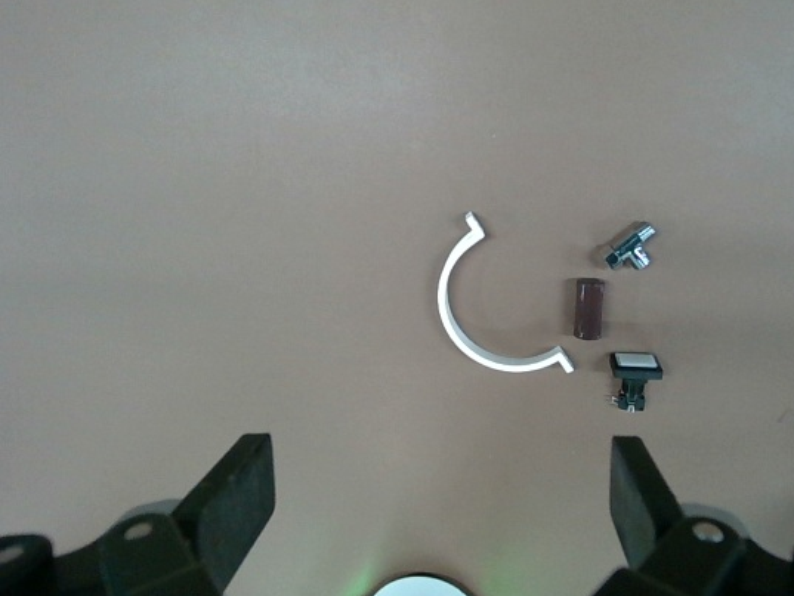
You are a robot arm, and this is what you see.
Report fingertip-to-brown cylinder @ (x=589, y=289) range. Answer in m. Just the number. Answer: 0.442
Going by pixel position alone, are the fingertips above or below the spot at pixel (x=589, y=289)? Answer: below
